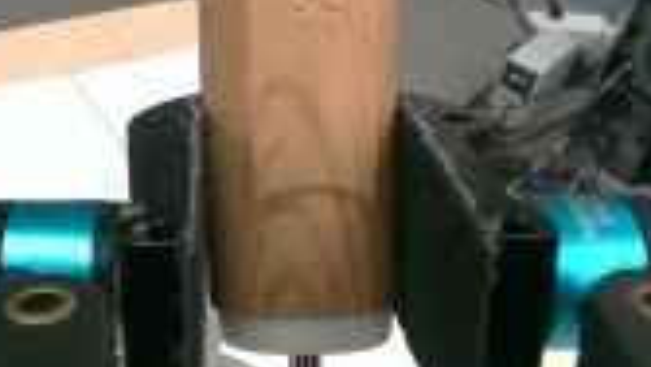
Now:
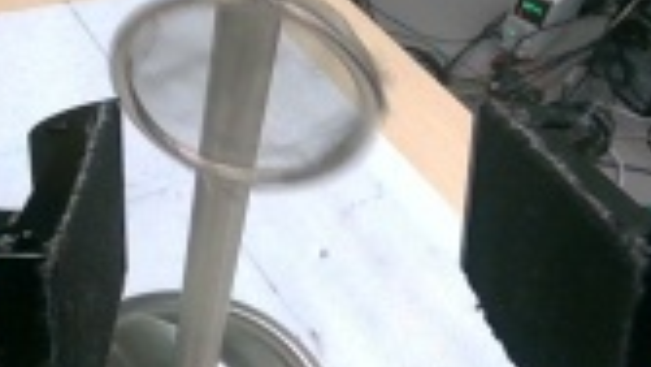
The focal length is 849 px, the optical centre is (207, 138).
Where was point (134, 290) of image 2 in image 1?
hidden
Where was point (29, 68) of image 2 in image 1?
[33, 135]
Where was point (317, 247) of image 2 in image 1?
hidden
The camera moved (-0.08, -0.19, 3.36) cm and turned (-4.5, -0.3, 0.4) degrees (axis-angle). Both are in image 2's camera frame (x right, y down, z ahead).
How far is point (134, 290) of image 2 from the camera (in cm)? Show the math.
Same point in image 1: hidden, so can't triangulate
Depth ≈ 44.0 cm
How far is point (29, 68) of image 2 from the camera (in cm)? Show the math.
Same point in image 1: (33, 135)
Lens distortion: small
With the camera's turn undone = (33, 135) rotated by (4.5, 0.3, -0.4) degrees = (37, 69)
Shift in x = 37 - 29 = 8 px, too small to triangulate
Depth ≈ 56.0 cm
